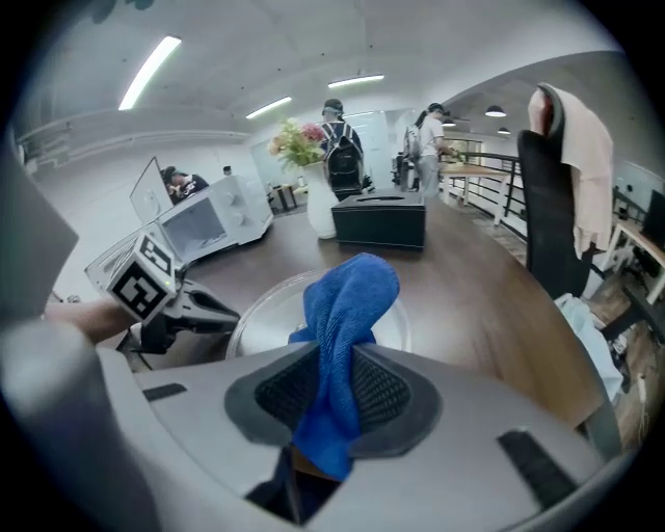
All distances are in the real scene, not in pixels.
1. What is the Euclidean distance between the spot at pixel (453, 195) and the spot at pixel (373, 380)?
about 430.7 cm
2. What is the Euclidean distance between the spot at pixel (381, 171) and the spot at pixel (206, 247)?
about 491.7 cm
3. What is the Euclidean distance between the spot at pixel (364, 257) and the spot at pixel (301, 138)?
about 34.2 cm
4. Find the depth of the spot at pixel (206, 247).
about 56.3 cm
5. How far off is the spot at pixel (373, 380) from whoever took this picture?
about 7.5 cm
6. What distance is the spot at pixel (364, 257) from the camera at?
about 13.9 cm
